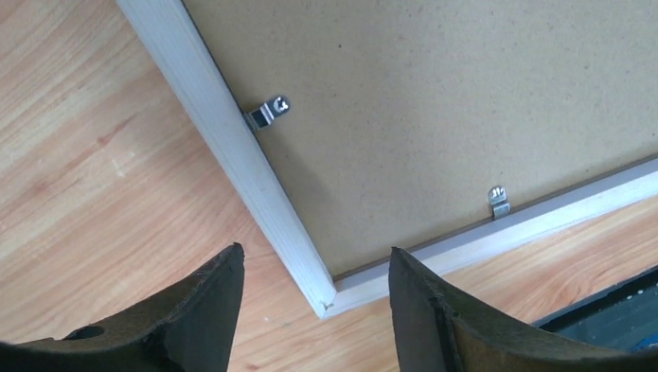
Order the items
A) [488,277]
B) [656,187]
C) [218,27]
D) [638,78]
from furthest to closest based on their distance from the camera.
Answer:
[488,277]
[656,187]
[638,78]
[218,27]

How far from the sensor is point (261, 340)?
0.798 ft

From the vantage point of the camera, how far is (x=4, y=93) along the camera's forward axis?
0.487ft

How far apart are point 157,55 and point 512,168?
16.4 centimetres

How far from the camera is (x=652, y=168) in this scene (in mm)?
206

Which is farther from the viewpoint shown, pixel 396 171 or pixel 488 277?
pixel 488 277

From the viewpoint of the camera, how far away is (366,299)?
0.711 feet

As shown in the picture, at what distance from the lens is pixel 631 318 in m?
0.289

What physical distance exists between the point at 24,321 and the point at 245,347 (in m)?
0.120

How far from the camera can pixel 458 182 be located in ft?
0.658

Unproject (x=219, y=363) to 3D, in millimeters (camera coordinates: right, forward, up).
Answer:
(-30, 107, -48)

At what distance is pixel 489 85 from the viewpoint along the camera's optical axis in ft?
0.576

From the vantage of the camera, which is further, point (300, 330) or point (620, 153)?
point (300, 330)

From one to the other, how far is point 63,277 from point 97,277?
0.016 m

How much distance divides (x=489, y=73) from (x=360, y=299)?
12.5 cm

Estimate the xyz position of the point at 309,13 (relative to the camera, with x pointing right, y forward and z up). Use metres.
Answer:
(-0.007, 0.150, 0.062)

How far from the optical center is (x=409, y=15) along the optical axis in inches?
6.09

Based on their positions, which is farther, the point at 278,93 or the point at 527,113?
the point at 527,113

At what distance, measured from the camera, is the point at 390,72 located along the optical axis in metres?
0.166

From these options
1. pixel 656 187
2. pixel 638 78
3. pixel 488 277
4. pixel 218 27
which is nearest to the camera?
pixel 218 27

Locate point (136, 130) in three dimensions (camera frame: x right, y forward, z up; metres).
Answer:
(-0.078, 0.164, 0.022)

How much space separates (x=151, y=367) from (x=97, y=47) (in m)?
0.128

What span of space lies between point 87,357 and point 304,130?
138mm
